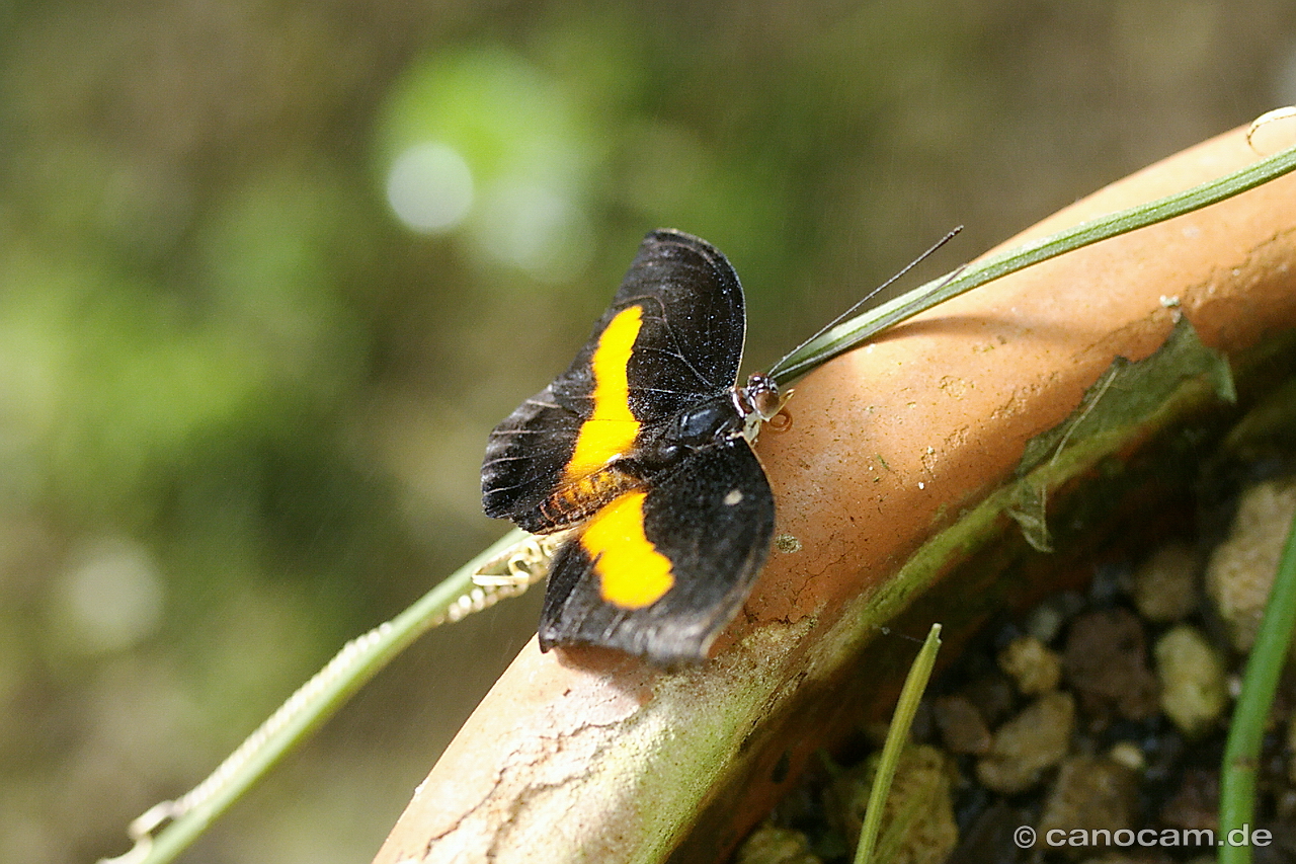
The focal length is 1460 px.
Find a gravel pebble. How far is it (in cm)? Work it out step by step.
Pixel: (1110, 665)
Opposite edges: (1091, 613), (1128, 719)
Apparent span = √((1128 - 1091)² + (719 - 613)²) = 112 px
Physical span ≈ 1.4 cm
Depth = focal length × physical span / apparent span = 1460 × 1.4 / 112 = 18.2 cm
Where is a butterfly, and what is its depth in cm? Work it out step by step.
Pixel: (649, 460)
Opposite edges: (606, 642), (704, 241)
Apparent span = √((704 - 606)² + (642 - 241)²) = 413 px
Physical span ≈ 4.8 cm
Depth = focal length × physical span / apparent span = 1460 × 4.8 / 413 = 17.0 cm
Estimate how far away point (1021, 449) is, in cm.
16.2
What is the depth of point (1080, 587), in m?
0.185
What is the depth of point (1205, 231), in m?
0.165
